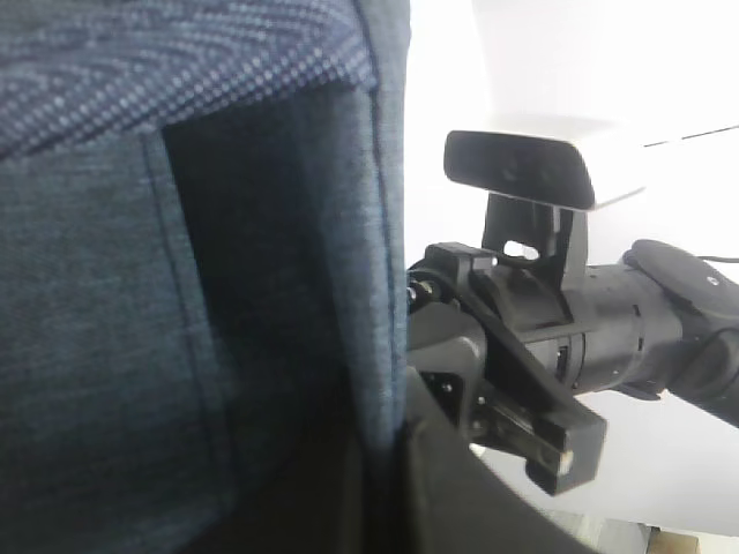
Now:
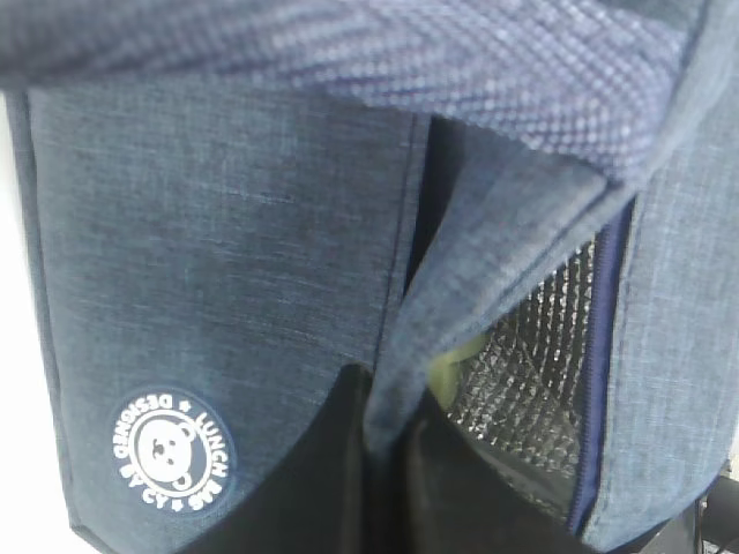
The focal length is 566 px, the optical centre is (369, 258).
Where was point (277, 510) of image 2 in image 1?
on the gripper
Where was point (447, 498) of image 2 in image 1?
on the gripper
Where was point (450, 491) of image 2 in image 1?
on the gripper
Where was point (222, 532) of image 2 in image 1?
on the gripper
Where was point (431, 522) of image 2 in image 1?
on the gripper
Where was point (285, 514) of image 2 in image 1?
on the gripper
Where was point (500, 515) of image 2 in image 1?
on the gripper
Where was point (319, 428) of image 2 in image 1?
on the gripper
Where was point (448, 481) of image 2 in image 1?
on the gripper
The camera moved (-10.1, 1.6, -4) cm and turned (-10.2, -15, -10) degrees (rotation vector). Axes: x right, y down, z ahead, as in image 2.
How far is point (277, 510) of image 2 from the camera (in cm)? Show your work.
In image 1: it moves with the camera, so can't triangulate
Estimated depth: about 6.9 cm
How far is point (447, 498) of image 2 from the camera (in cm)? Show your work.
In image 1: it moves with the camera, so can't triangulate
Estimated depth: about 7.3 cm
